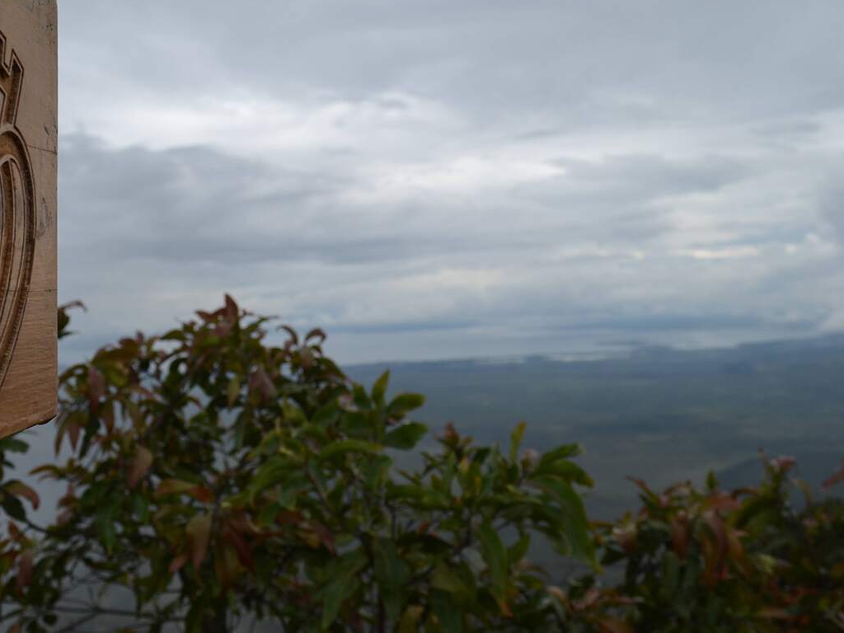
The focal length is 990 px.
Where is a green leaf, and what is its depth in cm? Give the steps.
Pixel: (571, 518)
Edge pixels: (551, 477), (597, 568)
Size in pixels = sqrt((597 - 551)^2 + (568 - 477)^2) = 102 px
Actual size ≈ 7.2 cm
Depth = focal length * actual size / size in pixels = 990 * 7.2 / 102 = 69.9 cm
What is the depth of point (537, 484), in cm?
72.1
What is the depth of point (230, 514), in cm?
81.2
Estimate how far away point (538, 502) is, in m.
0.711
